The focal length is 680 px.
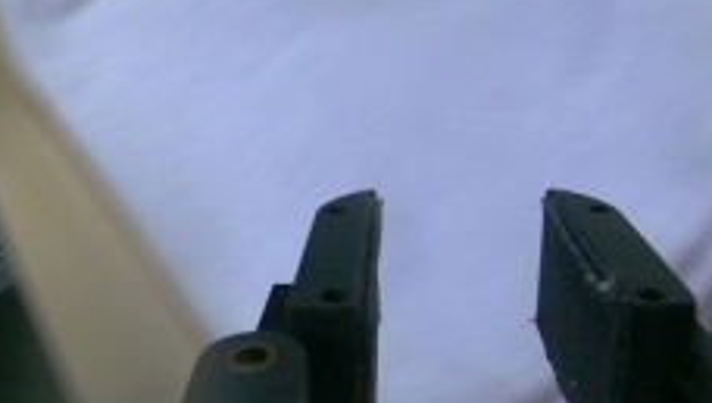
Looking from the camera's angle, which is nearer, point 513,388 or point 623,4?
point 513,388

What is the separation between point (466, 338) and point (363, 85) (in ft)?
0.414

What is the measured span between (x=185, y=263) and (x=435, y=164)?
94mm

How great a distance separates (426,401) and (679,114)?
0.121 meters

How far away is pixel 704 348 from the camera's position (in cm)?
6.7

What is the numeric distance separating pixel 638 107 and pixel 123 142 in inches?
8.36

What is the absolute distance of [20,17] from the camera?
0.415 meters

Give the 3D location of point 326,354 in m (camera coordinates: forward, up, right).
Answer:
(0.074, -0.017, -0.003)

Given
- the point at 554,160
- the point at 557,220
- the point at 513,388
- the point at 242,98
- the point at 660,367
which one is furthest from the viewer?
the point at 242,98

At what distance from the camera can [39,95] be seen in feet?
1.195

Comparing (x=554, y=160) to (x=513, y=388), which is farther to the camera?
(x=554, y=160)

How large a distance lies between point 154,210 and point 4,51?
0.721 ft

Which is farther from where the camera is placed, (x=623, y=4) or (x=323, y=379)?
(x=623, y=4)

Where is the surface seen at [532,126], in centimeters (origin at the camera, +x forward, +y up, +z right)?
(23.0, 2.6, 6.1)

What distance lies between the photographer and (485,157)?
0.746 feet

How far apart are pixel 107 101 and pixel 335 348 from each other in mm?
287

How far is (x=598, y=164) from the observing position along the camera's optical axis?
210mm

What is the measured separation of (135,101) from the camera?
32.1cm

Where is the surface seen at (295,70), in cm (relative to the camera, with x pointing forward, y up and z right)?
(29.6, 5.7, -2.6)

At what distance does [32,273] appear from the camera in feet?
0.903

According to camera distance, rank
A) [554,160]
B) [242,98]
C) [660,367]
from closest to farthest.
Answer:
[660,367], [554,160], [242,98]

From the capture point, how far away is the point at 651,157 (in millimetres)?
203

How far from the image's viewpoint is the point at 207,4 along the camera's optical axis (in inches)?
14.17
